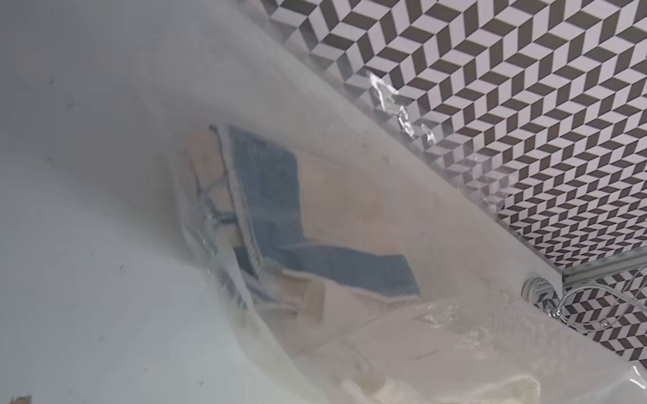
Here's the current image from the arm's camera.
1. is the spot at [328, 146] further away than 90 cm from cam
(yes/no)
No
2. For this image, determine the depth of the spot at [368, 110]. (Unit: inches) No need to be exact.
23 in
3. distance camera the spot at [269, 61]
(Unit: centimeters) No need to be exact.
54 cm
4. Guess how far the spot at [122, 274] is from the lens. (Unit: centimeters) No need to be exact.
36 cm
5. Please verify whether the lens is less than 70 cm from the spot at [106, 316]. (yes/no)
Yes
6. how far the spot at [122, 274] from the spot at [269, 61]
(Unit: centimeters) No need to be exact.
28 cm
